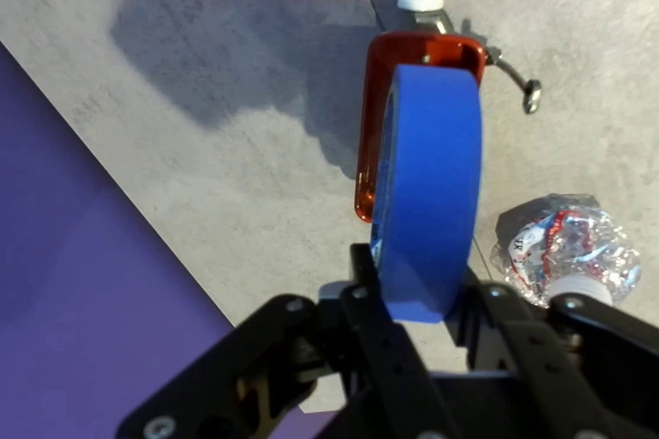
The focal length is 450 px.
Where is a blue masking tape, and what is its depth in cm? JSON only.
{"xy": [431, 132], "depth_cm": 13.2}
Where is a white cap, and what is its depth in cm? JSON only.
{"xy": [583, 281], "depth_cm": 22.7}
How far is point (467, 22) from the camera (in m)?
0.22
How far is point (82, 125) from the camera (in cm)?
30.5
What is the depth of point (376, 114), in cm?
21.0
